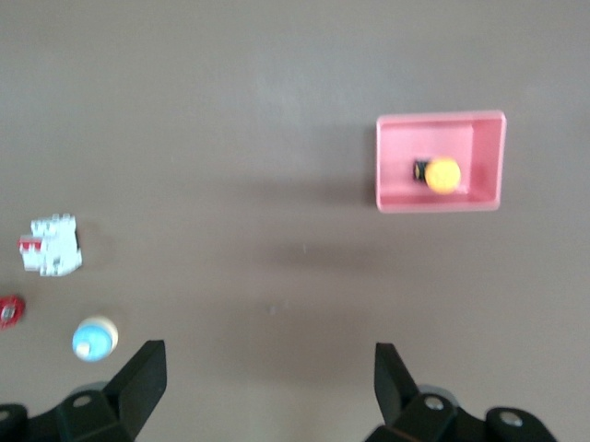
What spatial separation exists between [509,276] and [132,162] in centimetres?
57.1

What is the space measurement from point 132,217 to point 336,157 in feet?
1.035

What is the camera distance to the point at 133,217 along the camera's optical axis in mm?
532

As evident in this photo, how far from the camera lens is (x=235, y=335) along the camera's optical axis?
0.563 meters

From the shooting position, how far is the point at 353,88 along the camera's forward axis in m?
0.472

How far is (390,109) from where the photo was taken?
474 mm

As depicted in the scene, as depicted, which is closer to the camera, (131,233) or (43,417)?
(43,417)

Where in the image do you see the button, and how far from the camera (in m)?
(442,176), 0.400 m

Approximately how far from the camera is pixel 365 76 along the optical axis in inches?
18.41

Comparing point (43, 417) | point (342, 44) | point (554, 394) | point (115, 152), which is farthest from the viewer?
point (554, 394)

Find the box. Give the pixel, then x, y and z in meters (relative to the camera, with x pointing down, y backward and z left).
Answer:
[395,169], at (-0.073, -0.492, -0.136)

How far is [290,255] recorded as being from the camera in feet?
1.733

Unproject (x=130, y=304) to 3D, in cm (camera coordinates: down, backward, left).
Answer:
(13.0, -56.4, 26.5)

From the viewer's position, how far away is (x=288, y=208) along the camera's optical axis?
1.685ft

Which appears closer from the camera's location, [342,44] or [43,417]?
[43,417]

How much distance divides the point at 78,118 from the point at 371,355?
560 millimetres

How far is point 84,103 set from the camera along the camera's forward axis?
499 millimetres

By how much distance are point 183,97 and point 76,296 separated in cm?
36.2

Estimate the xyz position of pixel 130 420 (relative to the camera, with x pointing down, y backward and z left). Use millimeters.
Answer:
(66, -118, 56)
